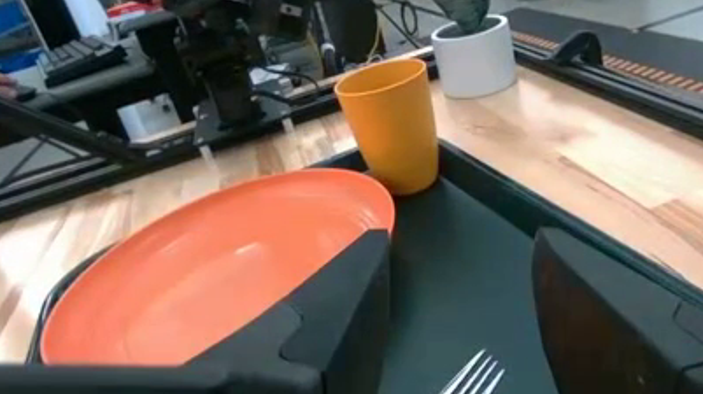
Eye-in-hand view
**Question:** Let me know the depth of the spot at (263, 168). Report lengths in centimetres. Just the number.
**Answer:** 67.1

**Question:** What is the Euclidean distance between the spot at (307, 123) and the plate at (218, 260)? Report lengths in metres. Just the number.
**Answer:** 0.324

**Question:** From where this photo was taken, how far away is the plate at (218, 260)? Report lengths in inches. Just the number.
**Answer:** 19.2

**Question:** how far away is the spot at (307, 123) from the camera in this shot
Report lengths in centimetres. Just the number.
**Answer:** 76.8

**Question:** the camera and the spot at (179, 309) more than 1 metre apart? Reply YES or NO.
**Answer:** NO

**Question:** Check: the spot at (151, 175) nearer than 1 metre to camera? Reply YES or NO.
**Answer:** YES

